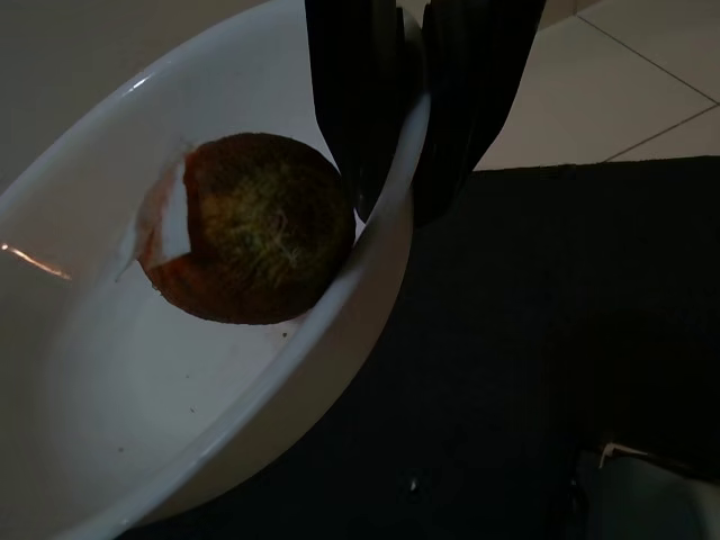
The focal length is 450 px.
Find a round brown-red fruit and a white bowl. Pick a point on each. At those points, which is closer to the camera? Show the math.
Round brown-red fruit: pixel (254, 231), depth ≈ 6.9 cm
White bowl: pixel (136, 381), depth ≈ 14.4 cm
Depths: 6.9 < 14.4
Answer: round brown-red fruit
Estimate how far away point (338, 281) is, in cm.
6.7
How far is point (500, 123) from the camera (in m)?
0.07
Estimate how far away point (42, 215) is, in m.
0.17
